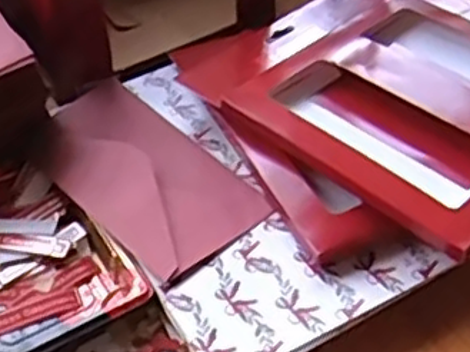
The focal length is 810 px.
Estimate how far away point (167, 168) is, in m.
0.53
